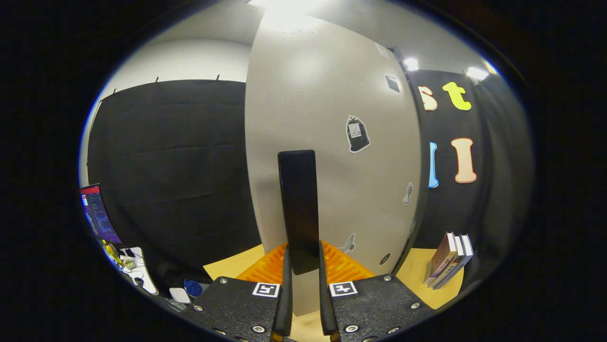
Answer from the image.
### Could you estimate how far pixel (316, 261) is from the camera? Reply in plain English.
It's about 14.4 cm away.

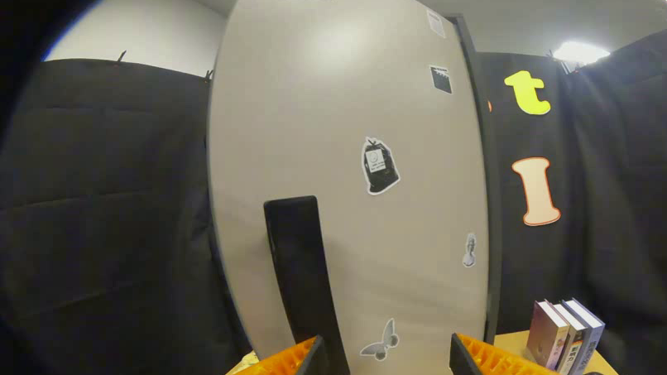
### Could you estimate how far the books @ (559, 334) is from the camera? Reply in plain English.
It's about 32.0 cm away.

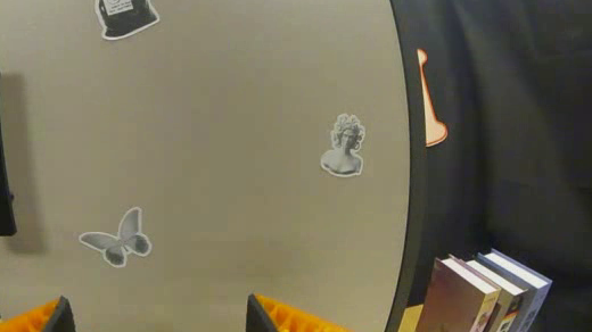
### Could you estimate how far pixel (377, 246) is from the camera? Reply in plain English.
It's about 31.2 cm away.

